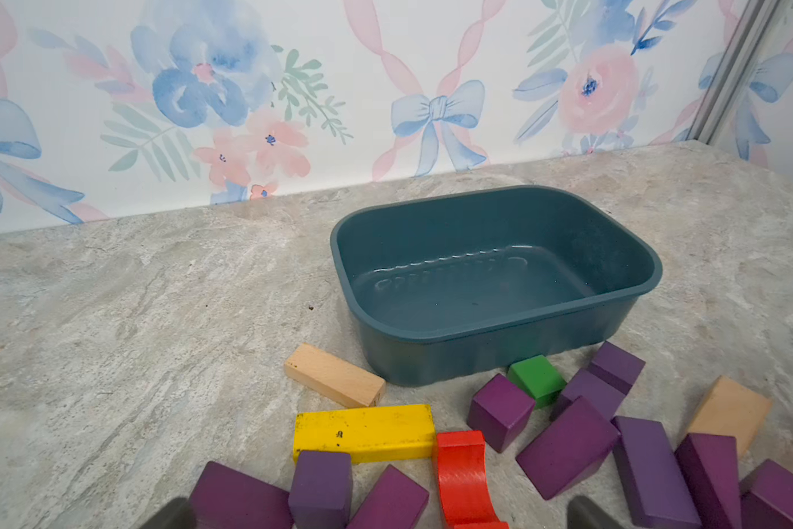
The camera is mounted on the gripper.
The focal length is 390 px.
I need to center on the red arch block. Shift left or right? right
Tell me whether the yellow bar or the green cube is closer to the end effector's fingertips. yellow bar
